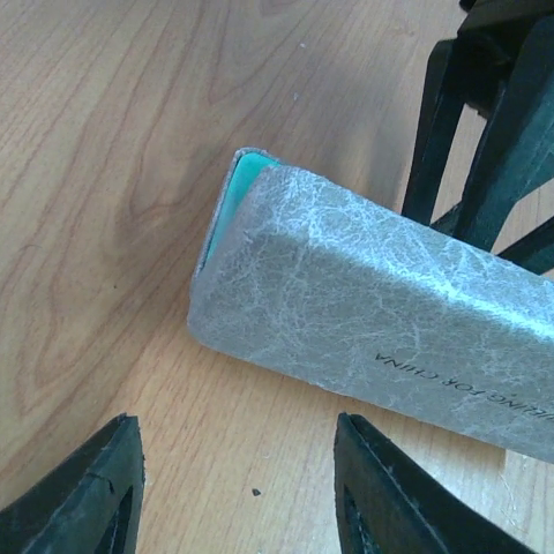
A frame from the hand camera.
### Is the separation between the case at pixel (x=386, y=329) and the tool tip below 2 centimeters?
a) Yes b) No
b

